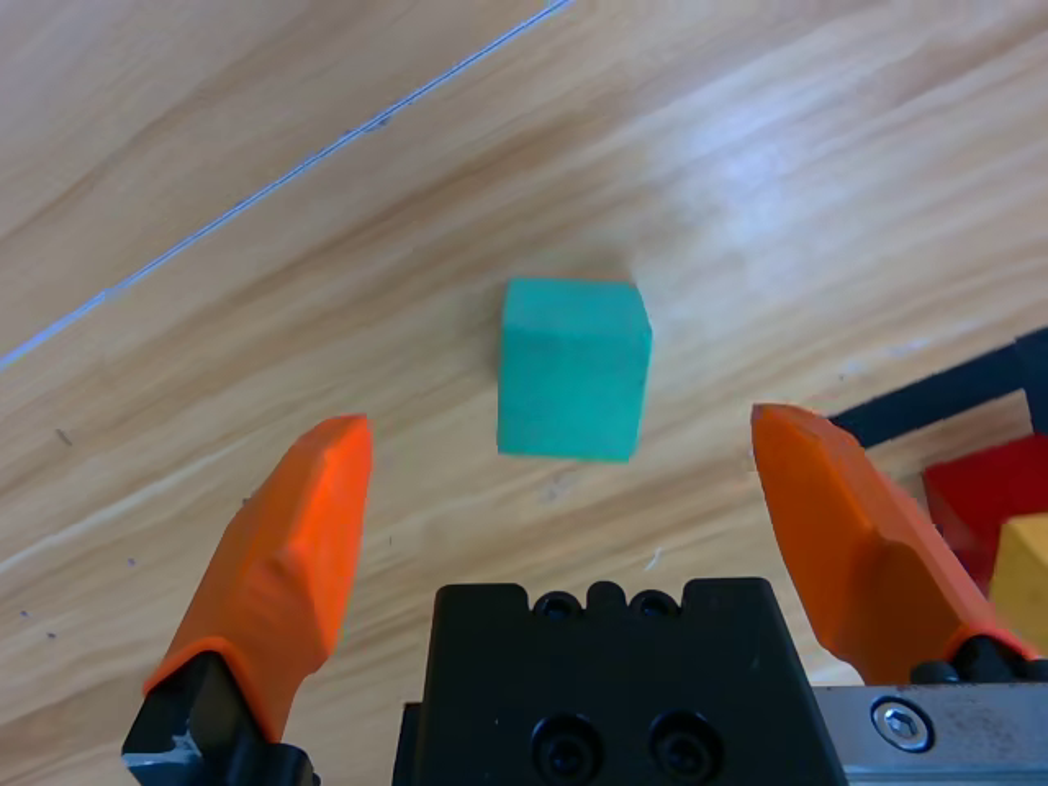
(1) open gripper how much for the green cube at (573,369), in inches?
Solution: Approximately 1.5in
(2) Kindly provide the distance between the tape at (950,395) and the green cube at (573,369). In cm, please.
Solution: Approximately 13.8cm
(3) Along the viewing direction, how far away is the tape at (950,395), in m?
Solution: Approximately 0.216m
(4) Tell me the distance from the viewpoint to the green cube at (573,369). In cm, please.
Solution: Approximately 17.2cm
